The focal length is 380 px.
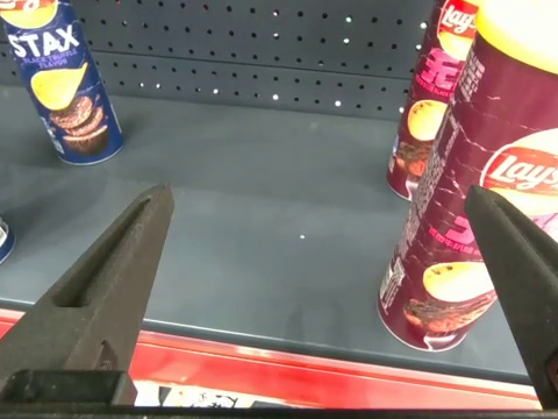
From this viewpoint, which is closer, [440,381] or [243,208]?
[440,381]

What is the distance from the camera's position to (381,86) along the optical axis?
16.61 inches

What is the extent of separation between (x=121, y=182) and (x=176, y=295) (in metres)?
0.14

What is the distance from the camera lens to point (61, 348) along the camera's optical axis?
0.07 meters

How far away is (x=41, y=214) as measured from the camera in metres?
0.33

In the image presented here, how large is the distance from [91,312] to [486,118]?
13.7cm

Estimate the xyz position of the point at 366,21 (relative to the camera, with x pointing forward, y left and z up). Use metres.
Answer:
(0.378, -0.087, 0.187)

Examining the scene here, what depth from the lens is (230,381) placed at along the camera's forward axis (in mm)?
256

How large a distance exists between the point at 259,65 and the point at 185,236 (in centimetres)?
22.4

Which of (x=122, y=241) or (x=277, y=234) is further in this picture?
(x=277, y=234)

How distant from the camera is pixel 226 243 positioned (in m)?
0.31

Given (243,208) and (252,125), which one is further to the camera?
(252,125)

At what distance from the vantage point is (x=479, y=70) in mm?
133

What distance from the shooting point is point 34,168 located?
1.244 feet

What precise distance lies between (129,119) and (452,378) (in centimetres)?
40.8

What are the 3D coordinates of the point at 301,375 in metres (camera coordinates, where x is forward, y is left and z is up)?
(0.248, -0.015, -0.108)

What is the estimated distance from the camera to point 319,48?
406mm

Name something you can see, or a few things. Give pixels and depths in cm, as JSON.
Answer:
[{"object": "maroon chips can", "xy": [455, 198], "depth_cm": 16.1}]
